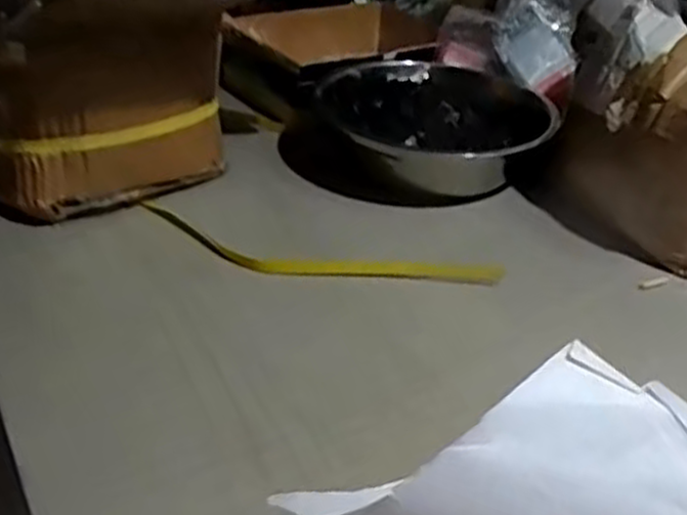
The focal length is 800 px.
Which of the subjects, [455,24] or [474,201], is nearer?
[474,201]

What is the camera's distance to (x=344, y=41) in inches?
41.28

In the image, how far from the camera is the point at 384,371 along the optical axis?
1.790 feet

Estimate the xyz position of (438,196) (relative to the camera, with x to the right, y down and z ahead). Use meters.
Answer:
(0.090, -0.057, 0.761)

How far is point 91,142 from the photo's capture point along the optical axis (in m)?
0.654

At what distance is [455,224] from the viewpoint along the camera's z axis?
0.757 meters

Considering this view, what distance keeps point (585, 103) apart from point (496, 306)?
0.223 metres

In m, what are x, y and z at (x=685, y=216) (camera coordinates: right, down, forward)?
(0.283, -0.033, 0.658)

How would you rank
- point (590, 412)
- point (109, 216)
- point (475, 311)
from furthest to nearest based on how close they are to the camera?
1. point (109, 216)
2. point (475, 311)
3. point (590, 412)

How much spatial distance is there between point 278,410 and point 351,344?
0.076 m

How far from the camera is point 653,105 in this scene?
0.664 m

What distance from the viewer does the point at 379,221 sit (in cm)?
76.1

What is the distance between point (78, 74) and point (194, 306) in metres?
0.188

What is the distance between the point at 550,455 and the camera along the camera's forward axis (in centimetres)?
32.7

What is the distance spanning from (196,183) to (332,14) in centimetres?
37.7

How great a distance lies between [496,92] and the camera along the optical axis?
827mm

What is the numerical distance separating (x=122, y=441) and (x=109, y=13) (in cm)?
30.2

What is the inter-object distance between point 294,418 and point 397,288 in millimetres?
164

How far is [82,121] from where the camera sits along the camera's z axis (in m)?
0.638

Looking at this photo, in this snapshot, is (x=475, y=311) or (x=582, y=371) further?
(x=475, y=311)

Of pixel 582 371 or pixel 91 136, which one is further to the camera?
pixel 91 136

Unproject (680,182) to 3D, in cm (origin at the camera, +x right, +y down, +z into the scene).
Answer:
(27.1, -5.9, 64.3)

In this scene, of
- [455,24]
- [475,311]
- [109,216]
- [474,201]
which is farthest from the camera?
[455,24]
